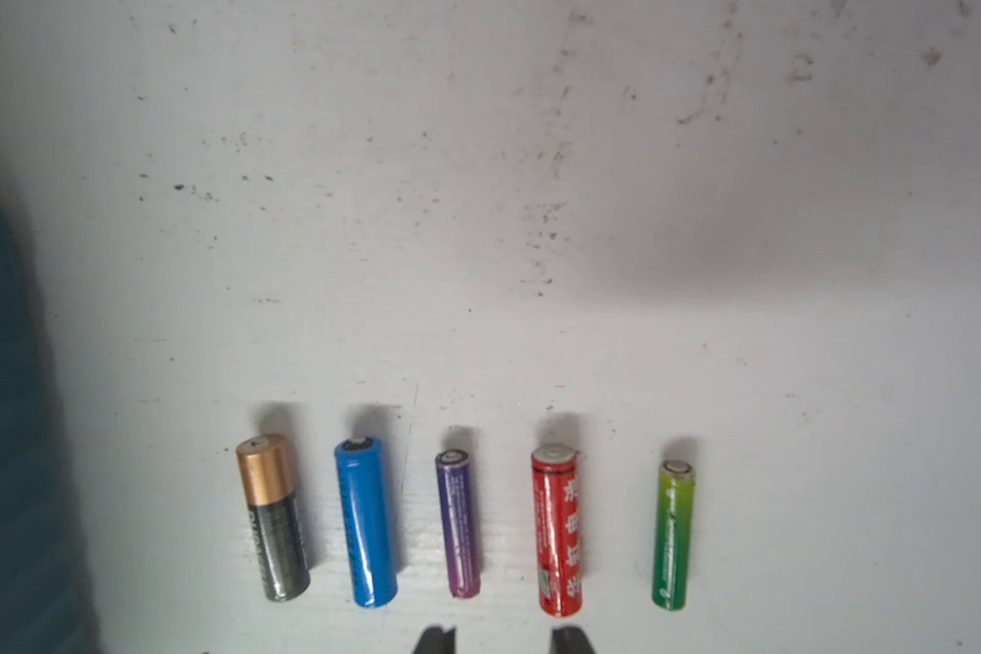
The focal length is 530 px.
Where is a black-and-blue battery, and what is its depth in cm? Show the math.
Pixel: (360, 452)
Edge pixels: (356, 438), (376, 607)
Apparent size = √((376 − 356)² + (607 − 438)²) = 170 px
True size ≈ 5.0 cm
Distance = focal length × true size ÷ apparent size = 530 × 5.0 ÷ 170 = 15.6 cm
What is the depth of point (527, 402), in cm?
15.5
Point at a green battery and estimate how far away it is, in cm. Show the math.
Pixel: (673, 504)
Edge pixels: (668, 609), (678, 461)
Apparent size = √((678 − 668)² + (609 − 461)²) = 148 px
True size ≈ 4.4 cm
Distance = focal length × true size ÷ apparent size = 530 × 4.4 ÷ 148 = 15.8 cm
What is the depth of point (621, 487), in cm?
16.0
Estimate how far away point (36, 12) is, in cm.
13.7
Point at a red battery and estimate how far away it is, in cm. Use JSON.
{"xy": [553, 462], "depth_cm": 14.8}
